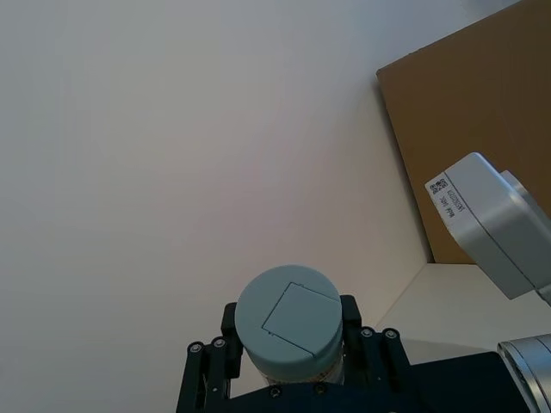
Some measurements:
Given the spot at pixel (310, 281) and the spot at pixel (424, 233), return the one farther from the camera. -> the spot at pixel (424, 233)
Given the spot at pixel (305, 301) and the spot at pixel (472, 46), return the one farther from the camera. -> the spot at pixel (472, 46)
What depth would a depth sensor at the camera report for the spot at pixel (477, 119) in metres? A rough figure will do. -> 0.70 m
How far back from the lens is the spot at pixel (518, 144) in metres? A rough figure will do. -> 0.67 m
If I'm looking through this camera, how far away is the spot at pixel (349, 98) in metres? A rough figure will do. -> 0.76 m
